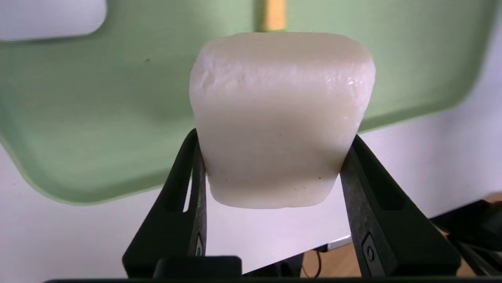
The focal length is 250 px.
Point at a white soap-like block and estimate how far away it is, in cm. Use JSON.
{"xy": [280, 118], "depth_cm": 8.6}
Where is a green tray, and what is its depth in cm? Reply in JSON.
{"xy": [78, 118], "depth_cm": 16.3}
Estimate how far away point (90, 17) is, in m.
0.123
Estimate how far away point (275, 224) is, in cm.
25.7
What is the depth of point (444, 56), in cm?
23.9
